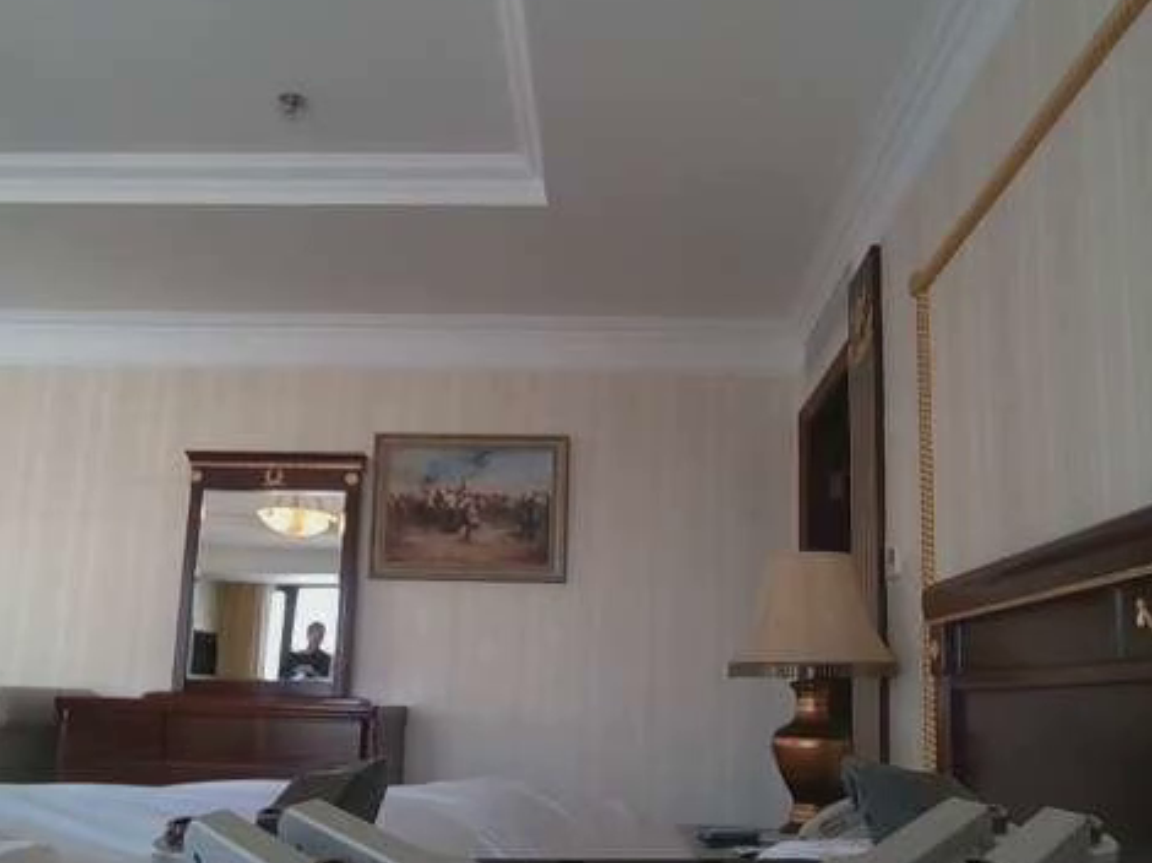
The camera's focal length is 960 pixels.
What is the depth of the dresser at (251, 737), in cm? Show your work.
Actual span ~ 120.6 cm
Endpoints: (60, 737), (403, 737)
Span in the image = 403 - 60 = 343 px
Depth = focal length * actual span / span in the image = 960 * 120.6 / 343 = 337.5 cm
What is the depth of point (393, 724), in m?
3.585
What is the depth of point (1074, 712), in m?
1.465
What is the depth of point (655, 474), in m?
3.943
